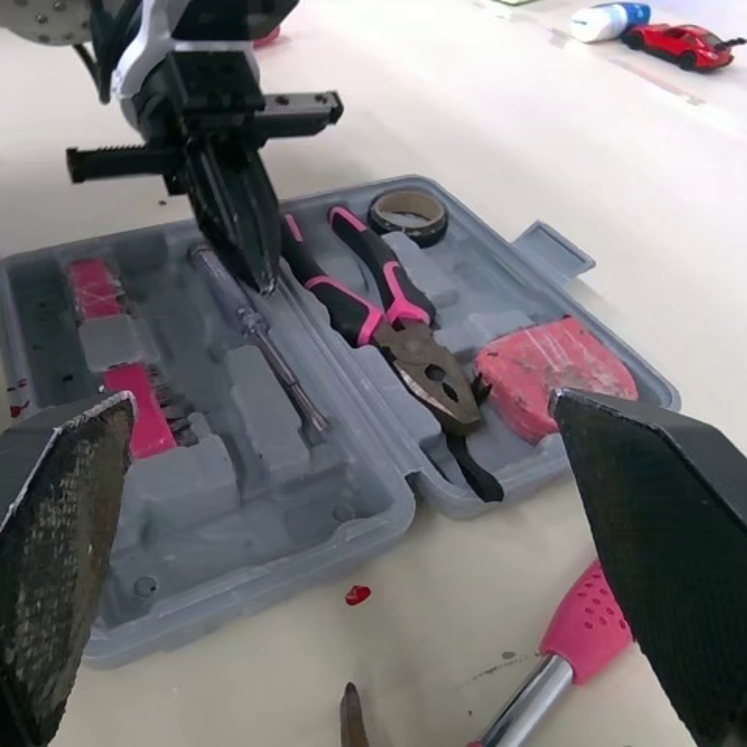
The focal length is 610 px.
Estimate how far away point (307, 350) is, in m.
0.249
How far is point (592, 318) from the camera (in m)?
0.273
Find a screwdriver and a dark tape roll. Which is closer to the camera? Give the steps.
Screwdriver: at (234, 304), depth ≈ 27.6 cm
Dark tape roll: at (414, 213), depth ≈ 33.6 cm
Compare the depths: 27.6 < 33.6
Closer to the camera: screwdriver
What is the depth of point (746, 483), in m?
0.065
